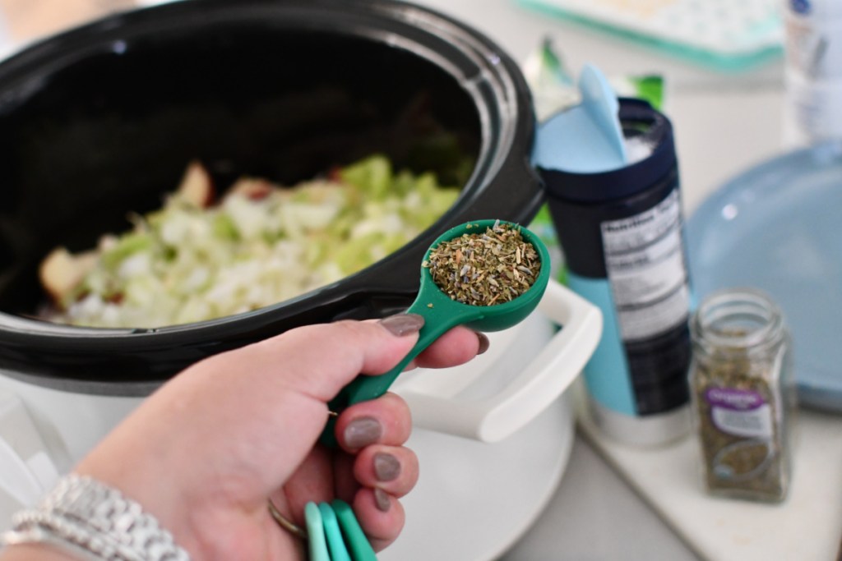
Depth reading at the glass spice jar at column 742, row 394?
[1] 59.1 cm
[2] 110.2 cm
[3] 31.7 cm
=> 1
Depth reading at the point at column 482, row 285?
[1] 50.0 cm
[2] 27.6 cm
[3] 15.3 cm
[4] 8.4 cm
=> 1
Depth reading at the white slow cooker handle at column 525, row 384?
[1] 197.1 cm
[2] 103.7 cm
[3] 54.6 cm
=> 3
